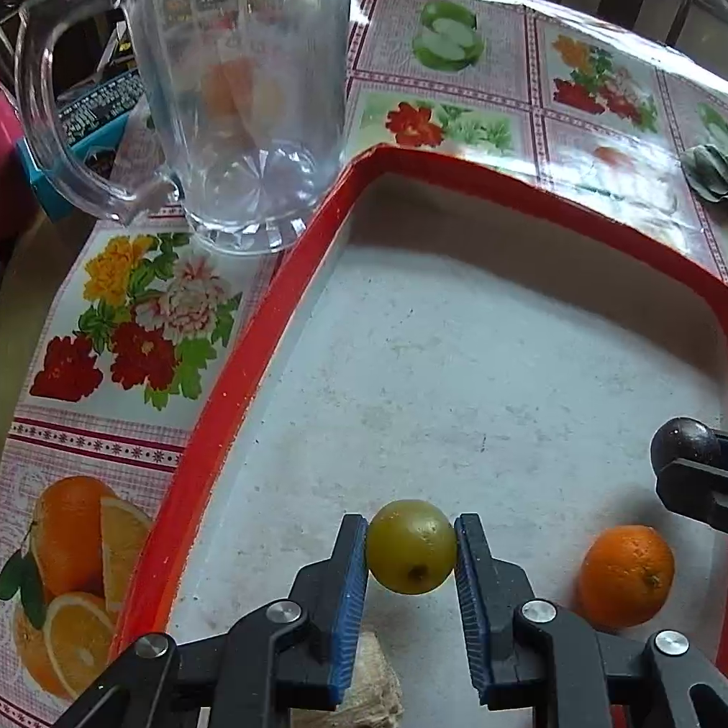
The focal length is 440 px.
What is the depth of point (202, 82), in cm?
9.7
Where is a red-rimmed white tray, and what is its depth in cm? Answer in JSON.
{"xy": [259, 352], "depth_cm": 13.7}
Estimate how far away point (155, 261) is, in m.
0.171
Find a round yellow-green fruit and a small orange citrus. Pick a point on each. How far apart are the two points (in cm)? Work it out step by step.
Round yellow-green fruit: pixel (411, 547), depth ≈ 10.6 cm
Small orange citrus: pixel (627, 575), depth ≈ 11.9 cm
Gap across the image ≈ 6.9 cm
Depth gap = 11.9 − 10.6 = 1.3 cm
Total distance = √(gap across the image² + depth gap²) = √(6.9² + 1.3²) = 7.0 cm
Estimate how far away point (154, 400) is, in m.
0.149
